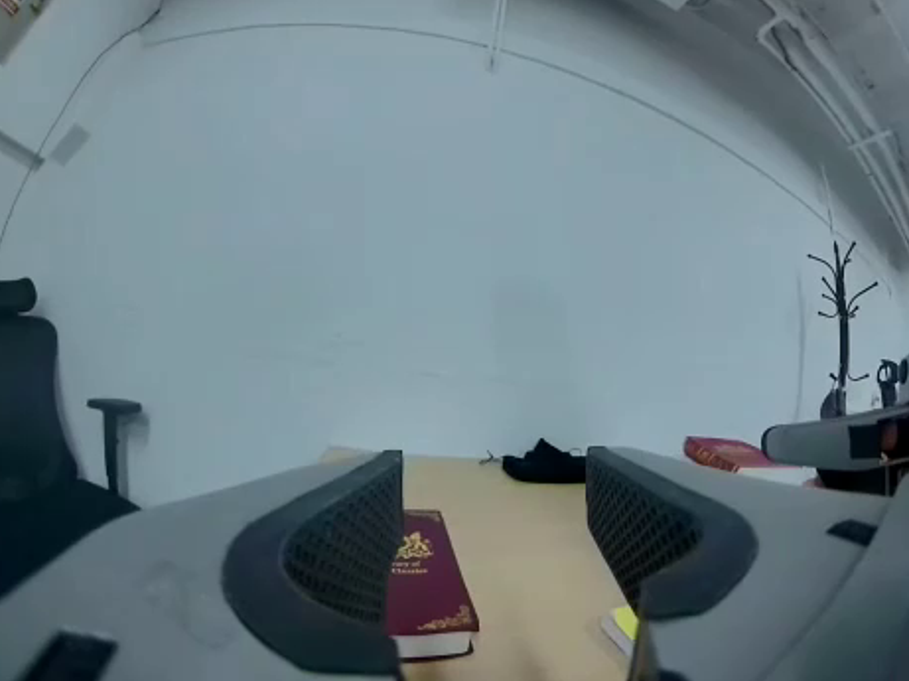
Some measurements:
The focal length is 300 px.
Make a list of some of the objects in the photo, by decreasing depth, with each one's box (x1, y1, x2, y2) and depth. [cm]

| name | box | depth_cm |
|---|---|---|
| black cloth | [501, 438, 586, 484] | 70.0 |
| red book | [684, 436, 791, 472] | 55.7 |

